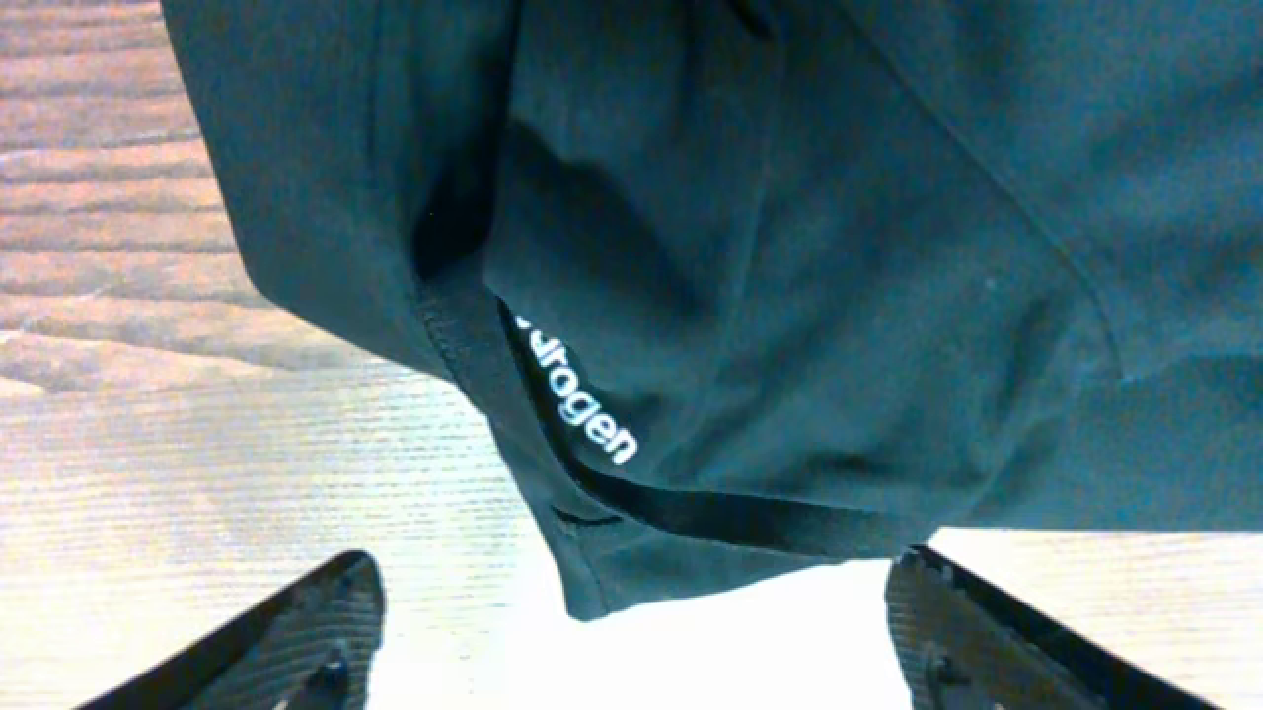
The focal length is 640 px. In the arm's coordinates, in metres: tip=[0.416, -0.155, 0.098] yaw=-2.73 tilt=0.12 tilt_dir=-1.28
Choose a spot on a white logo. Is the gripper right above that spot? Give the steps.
White logo: at (581, 413)
Spot straight below the gripper: (630, 407)
Offset right in the image: about -0.012 m
Offset up in the image: about 0.000 m
Image right, in the arm's axes = (cos(yaw), sin(yaw)) = (cos(-2.73), sin(-2.73)) = (-0.916, -0.400)
Image up, in the arm's axes = (-sin(yaw), cos(yaw)) = (0.400, -0.916)
Move = offset right * image right + offset up * image up = -0.012 * (-0.916, -0.400) + 0.000 * (0.400, -0.916) = (0.011, 0.005) m
Goal = tip + move = (0.416, -0.155) + (0.011, 0.005) = (0.427, -0.150) m
Length of the move = sqrt(0.011^2 + 0.005^2) = 0.012 m
Lined up (within 0.02 m)? 0.012 < 0.02, so yes
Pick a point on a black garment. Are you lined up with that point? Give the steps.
Black garment: at (778, 239)
Spot straight below the gripper: (630, 407)
Offset right in the image: about 0.036 m
Offset up in the image: about 0.039 m
Image right, in the arm's axes = (cos(yaw), sin(yaw)) = (cos(-2.73), sin(-2.73)) = (-0.916, -0.400)
Image up, in the arm's axes = (-sin(yaw), cos(yaw)) = (0.400, -0.916)
Move = offset right * image right + offset up * image up = 0.036 * (-0.916, -0.400) + 0.039 * (0.400, -0.916) = (-0.017, -0.050) m
Goal = tip + move = (0.416, -0.155) + (-0.017, -0.050) = (0.399, -0.205) m
Length of the move = sqrt((-0.017)^2 + (-0.050)^2) = 0.053 m
Lined up (within 0.02 m)? 0.053 >= 0.02, so no
